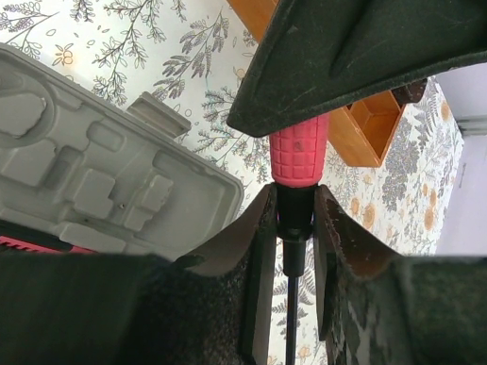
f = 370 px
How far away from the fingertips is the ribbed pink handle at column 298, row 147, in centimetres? 2.7 centimetres
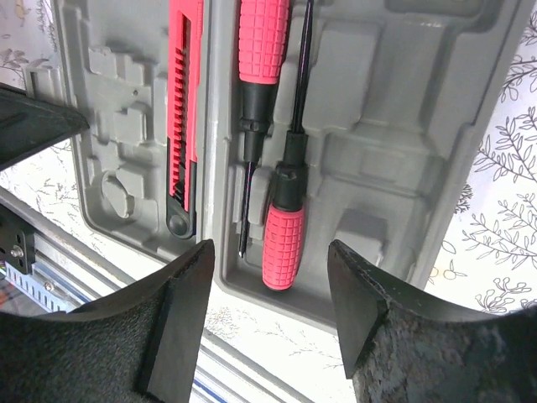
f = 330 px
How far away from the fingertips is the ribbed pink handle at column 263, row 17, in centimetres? 10.4 centimetres
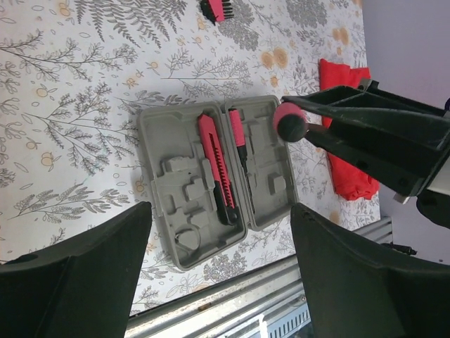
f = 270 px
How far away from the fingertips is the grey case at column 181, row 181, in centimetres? 21.2 centimetres
